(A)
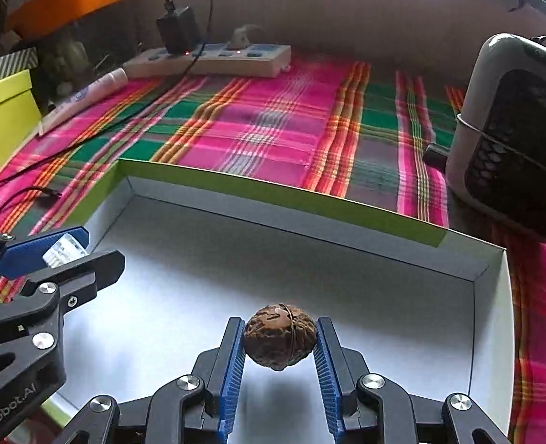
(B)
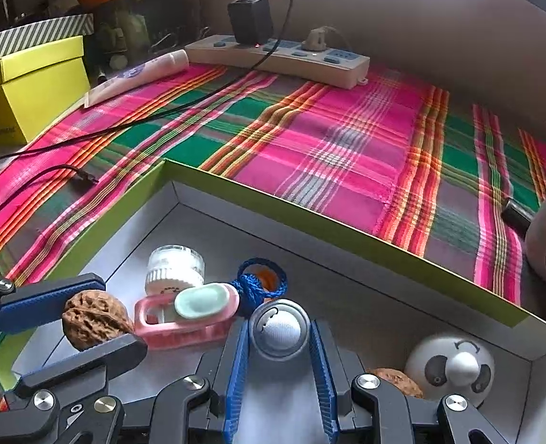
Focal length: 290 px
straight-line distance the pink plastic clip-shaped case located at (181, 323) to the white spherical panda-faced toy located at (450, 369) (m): 0.110
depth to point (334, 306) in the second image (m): 0.133
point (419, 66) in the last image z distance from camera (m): 0.362
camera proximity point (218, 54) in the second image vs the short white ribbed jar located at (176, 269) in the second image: short white ribbed jar located at (176, 269) in the second image
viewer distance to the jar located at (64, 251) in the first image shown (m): 0.114
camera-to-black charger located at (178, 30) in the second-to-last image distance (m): 0.325
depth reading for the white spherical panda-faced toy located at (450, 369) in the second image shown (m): 0.089
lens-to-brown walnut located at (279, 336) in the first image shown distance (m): 0.096
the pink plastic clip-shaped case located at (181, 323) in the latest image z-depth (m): 0.109
